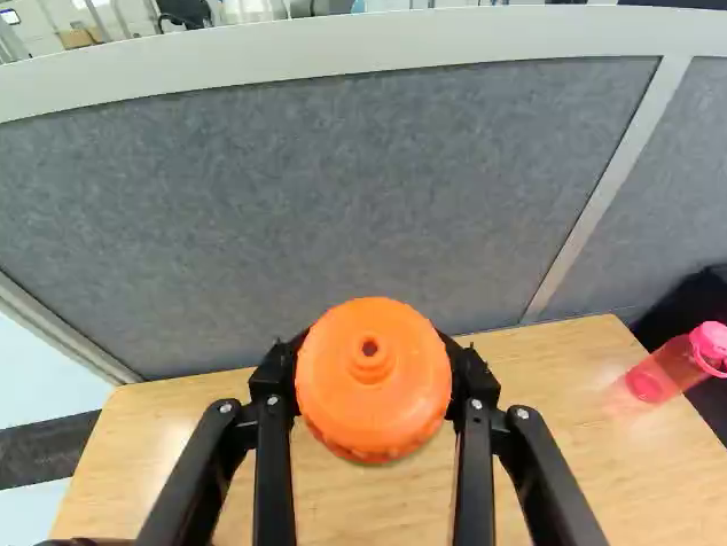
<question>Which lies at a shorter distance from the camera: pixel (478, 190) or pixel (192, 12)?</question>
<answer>pixel (478, 190)</answer>
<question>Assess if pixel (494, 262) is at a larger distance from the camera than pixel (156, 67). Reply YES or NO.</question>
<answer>YES</answer>
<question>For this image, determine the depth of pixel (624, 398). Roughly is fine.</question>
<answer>approximately 45 cm</answer>
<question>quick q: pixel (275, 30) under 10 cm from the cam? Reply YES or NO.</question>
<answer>NO</answer>
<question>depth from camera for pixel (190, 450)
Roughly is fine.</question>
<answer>approximately 10 cm</answer>
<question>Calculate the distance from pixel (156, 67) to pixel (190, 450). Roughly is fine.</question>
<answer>approximately 30 cm</answer>
